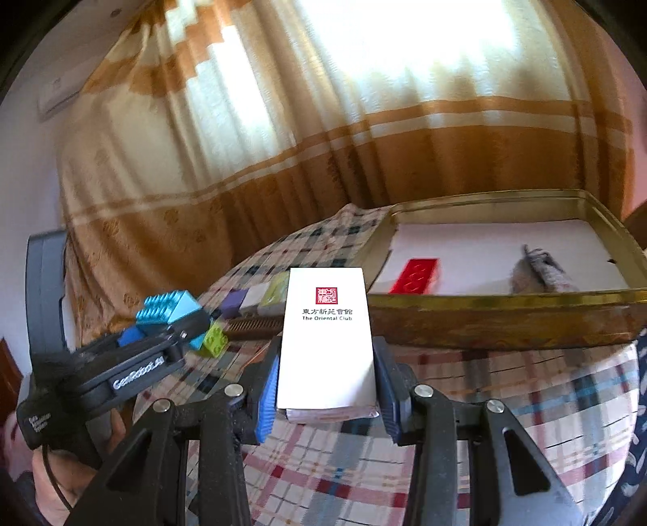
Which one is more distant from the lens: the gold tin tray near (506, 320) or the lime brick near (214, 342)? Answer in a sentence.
Between the gold tin tray near (506, 320) and the lime brick near (214, 342), the one lying at greater depth is the lime brick.
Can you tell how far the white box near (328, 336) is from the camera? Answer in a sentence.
The white box near (328, 336) appears at a camera distance of 107mm.
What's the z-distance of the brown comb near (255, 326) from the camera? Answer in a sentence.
Seen from the camera, the brown comb near (255, 326) lies at a depth of 270mm.
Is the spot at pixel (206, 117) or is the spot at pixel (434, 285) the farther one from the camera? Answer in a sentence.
Seen from the camera, of the spot at pixel (206, 117) and the spot at pixel (434, 285) the further one is the spot at pixel (206, 117).
